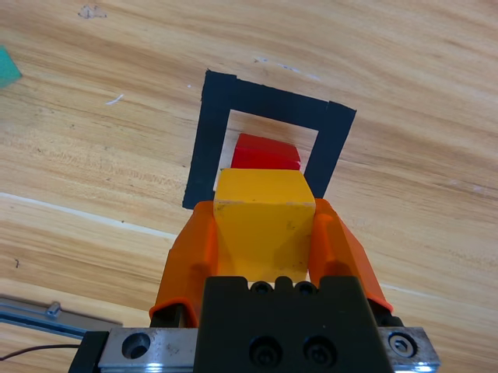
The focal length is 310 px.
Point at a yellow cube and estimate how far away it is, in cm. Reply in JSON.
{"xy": [263, 206], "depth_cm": 12.3}
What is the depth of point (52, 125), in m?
0.22
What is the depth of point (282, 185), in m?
0.14
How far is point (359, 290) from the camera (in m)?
0.08
